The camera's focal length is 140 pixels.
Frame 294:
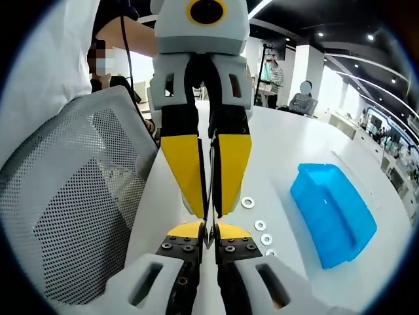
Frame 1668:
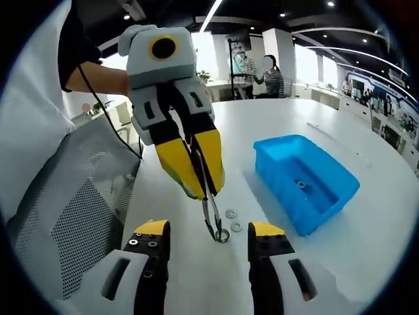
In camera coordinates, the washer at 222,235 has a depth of 15.2 cm.
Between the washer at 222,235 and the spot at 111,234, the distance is 17.6 cm.
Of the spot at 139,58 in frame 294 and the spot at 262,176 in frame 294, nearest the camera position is the spot at 262,176 in frame 294.
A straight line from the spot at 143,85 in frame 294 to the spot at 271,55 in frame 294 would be 321.5 cm long.
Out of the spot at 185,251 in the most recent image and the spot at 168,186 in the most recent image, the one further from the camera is the spot at 168,186 in the most recent image.
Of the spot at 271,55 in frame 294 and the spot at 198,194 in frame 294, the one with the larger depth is the spot at 271,55 in frame 294.
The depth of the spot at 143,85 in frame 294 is 303.6 cm.
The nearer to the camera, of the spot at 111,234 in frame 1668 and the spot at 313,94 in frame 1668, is the spot at 111,234 in frame 1668.
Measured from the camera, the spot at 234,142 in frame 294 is 7.8 cm away.
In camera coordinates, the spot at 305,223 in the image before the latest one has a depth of 15.2 cm.
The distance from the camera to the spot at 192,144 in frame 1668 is 11.0 cm.
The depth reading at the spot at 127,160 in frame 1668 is 28.6 cm.
